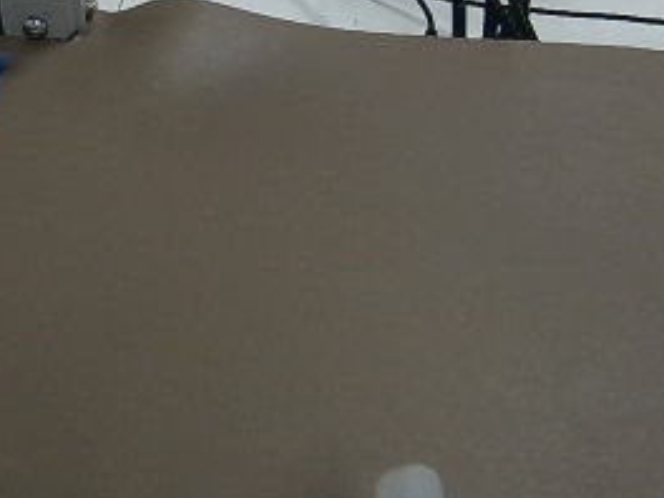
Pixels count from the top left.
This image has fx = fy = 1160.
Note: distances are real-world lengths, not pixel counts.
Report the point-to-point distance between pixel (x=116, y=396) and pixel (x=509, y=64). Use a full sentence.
The actual distance between pixel (x=116, y=396) and pixel (x=509, y=64) is close to 0.228 meters.
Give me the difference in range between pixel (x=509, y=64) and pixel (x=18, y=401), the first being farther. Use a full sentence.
Pixel (x=509, y=64) is farther from the camera than pixel (x=18, y=401) by 0.140 meters.
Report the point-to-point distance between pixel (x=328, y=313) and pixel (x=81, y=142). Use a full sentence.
Between pixel (x=328, y=313) and pixel (x=81, y=142), the distance is 0.121 meters.
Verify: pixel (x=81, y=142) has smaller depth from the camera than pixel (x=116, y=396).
no
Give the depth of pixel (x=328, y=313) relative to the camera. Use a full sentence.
The camera is separated from pixel (x=328, y=313) by 0.376 meters.
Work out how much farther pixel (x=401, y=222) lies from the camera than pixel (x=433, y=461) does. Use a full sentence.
The front-to-back separation from pixel (x=433, y=461) back to pixel (x=401, y=222) is 0.071 meters.
